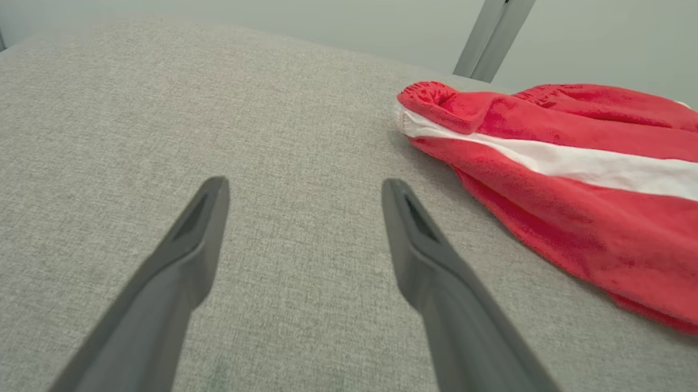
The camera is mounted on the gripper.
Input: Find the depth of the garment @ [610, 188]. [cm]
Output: ~23.7 cm
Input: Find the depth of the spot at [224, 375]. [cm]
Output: ~15.3 cm
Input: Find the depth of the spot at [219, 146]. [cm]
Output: ~23.7 cm
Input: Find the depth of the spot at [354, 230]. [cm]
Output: ~21.6 cm
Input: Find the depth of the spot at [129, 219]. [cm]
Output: ~18.5 cm
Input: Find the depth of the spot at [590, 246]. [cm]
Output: ~22.0 cm
